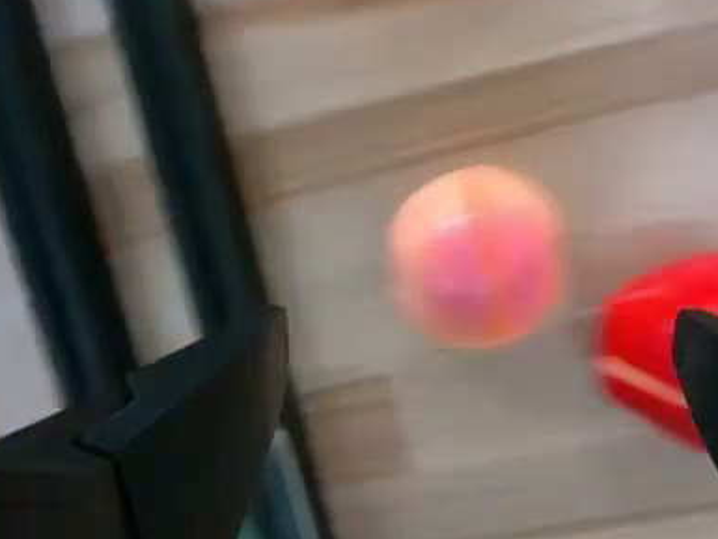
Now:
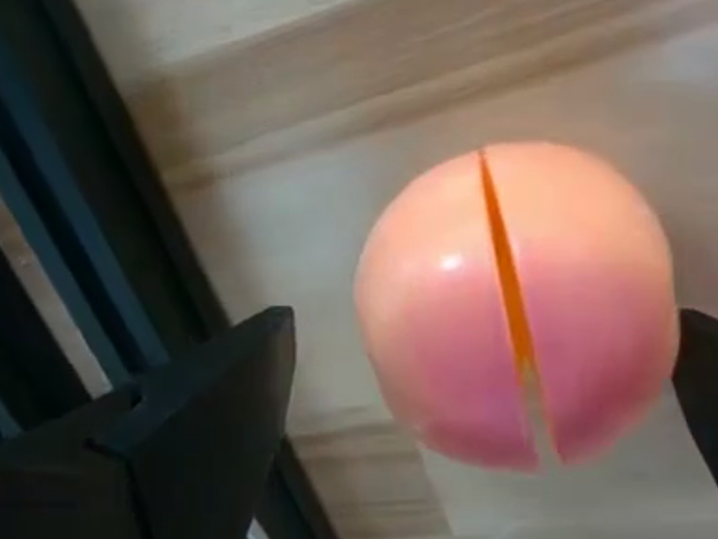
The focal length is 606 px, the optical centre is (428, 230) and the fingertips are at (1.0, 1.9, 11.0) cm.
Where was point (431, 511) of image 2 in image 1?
[397, 455]
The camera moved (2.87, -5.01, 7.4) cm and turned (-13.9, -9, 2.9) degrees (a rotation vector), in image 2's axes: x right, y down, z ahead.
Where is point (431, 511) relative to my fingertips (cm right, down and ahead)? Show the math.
In image 1: (397, 455)
Lens distortion: small
Without the rotation = (397, 455) rotated by (13.9, 9, -2.9) degrees = (499, 298)
Parallax in y = 298 - 511 = -213 px
Pixels from centre = 298 - 230 = 68 px
Depth = (focal length * move down - pixels from centre * move ahead) / parallax = (606 * (-5.01) - 68 * 7.4) / (-213) = (-3036.06 - 503.2) / (-213) = -3539.26 / (-213) = 16.6 cm
Right of the camera = (x - centre x) * depth / focal length = (431 - 428) * 16.6 / 606 = 0.1 cm
Down from the camera = (y - centre y) * depth / focal length = (511 - 230) * 16.6 / 606 = 7.7 cm
Offset = (right, down, depth) - fingertips = (0.1, 7.7, 16.6) - (1.0, 1.9, 11.0) = (-0.9, 5.8, 5.6) cm
Between the fingers? no
